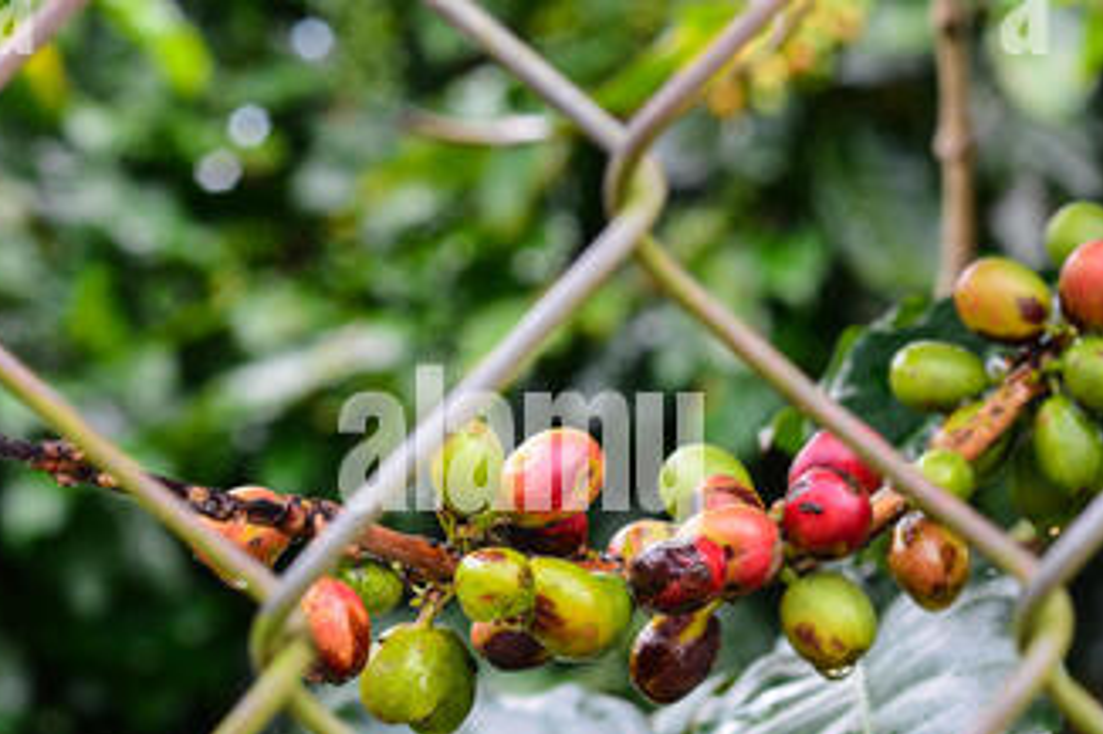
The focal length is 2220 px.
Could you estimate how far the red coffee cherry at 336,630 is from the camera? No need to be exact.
Roughly 29 centimeters from the viewpoint.

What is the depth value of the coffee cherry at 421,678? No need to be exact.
The coffee cherry at 421,678 sits about 30 centimeters away.

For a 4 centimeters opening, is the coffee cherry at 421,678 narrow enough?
yes

